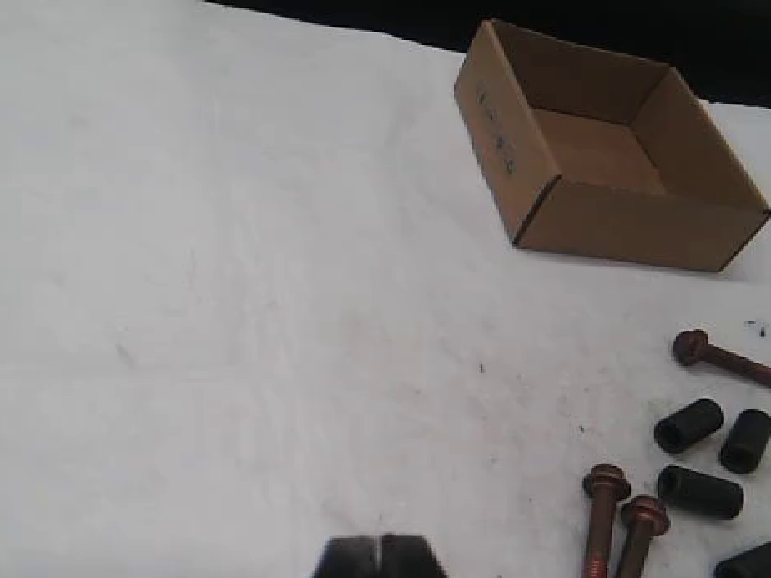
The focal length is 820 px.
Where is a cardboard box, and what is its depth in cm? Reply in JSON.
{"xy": [608, 162], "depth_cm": 55.7}
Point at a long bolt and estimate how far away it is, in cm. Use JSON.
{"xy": [645, 517], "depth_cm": 34.3}
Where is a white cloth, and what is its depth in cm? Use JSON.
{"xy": [189, 309], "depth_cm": 35.3}
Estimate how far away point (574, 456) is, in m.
0.37
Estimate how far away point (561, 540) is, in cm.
33.8
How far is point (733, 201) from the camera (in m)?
0.50
